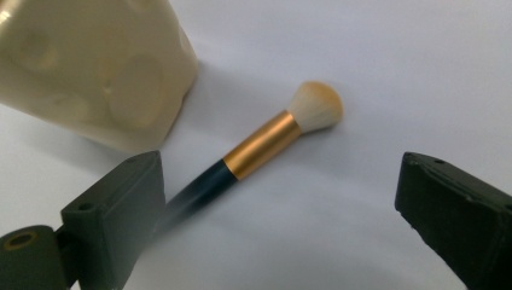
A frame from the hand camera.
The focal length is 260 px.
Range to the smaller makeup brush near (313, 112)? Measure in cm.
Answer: approximately 15 cm
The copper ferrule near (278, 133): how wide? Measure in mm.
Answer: approximately 17 mm
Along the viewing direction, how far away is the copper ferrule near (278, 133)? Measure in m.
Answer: approximately 0.15 m
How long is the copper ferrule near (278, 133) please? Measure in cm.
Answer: approximately 5 cm
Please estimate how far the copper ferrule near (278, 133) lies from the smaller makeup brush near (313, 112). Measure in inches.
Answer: approximately 1 in
